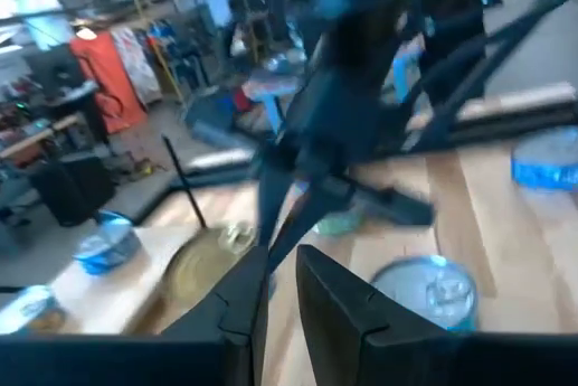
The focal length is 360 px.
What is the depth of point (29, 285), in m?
2.60
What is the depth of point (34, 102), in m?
3.79
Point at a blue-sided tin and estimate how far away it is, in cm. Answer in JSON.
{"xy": [557, 158], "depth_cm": 39.2}
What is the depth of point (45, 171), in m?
3.21
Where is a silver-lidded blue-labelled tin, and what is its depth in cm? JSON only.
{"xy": [423, 281], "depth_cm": 31.0}
